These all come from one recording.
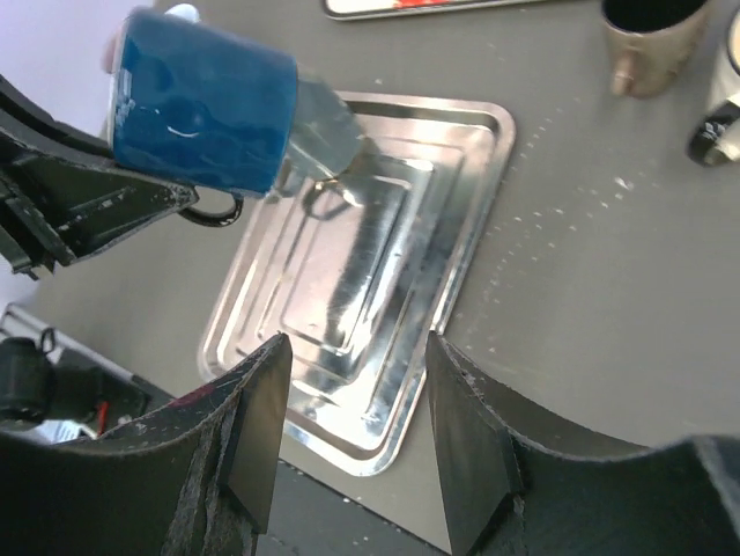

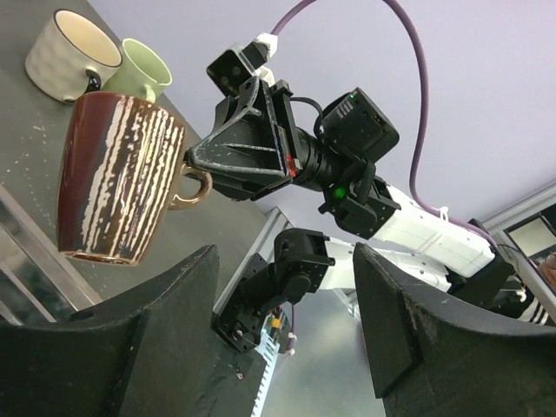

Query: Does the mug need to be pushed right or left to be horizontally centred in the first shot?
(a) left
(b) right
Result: a
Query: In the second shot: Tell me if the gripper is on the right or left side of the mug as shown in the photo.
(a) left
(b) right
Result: b
